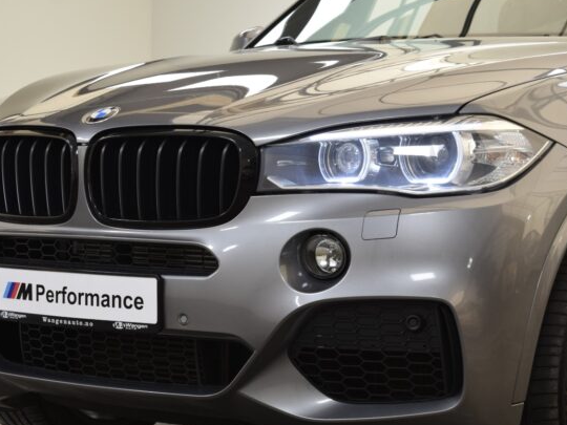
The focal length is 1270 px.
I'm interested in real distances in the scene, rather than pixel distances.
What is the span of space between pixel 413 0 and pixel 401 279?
6.07 ft

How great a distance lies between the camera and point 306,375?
2.69m

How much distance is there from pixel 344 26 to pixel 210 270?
177 cm

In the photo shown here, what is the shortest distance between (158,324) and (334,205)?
0.48 meters

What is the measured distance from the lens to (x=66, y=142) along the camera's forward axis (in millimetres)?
2984

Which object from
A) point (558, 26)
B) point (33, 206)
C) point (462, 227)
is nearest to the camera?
point (462, 227)

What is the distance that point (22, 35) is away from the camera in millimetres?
9238

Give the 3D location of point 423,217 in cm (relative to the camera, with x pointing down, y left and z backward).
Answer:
(1, -28, -255)

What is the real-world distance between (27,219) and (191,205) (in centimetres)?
47

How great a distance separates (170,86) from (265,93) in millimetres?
298

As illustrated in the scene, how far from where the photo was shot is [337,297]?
8.47 ft

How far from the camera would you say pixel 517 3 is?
3.85 m

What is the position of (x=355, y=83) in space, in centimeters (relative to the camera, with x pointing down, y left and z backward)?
(-29, -16, -286)

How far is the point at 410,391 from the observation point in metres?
2.65

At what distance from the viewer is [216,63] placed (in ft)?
11.1

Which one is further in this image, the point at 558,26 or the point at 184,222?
the point at 558,26

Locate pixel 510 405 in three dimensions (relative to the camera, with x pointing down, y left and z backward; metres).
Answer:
(0.40, -0.47, -2.65)

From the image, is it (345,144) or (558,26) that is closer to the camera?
(345,144)

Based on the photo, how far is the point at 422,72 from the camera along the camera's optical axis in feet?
9.43

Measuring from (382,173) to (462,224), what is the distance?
212 mm

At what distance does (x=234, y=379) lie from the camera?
2.73 metres

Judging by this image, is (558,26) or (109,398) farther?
(558,26)

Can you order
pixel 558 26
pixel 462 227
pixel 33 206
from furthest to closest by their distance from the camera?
1. pixel 558 26
2. pixel 33 206
3. pixel 462 227
